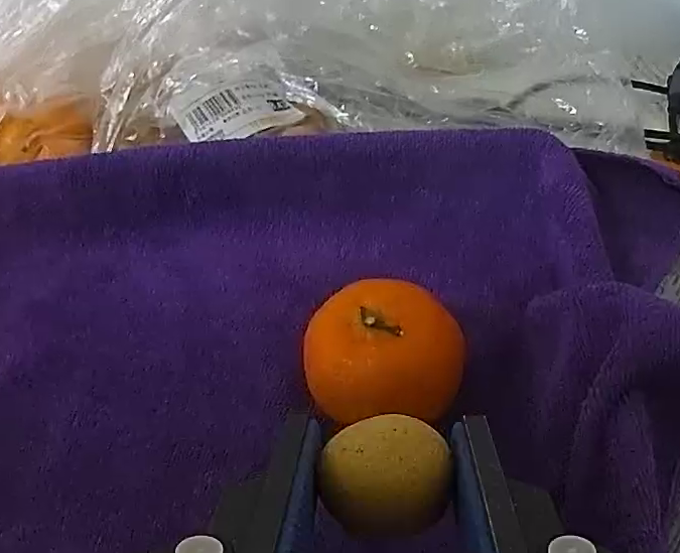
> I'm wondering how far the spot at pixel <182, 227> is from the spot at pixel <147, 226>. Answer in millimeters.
Roughly 16 millimeters.
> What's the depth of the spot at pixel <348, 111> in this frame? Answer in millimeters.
Depth: 248 millimeters.
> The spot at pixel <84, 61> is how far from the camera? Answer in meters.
The spot at pixel <84, 61> sits about 0.310 meters away.
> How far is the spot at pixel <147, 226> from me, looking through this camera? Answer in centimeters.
Close to 24.3 centimeters.
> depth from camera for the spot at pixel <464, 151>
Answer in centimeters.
Roughly 20.8 centimeters from the viewpoint.
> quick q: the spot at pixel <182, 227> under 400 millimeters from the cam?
yes
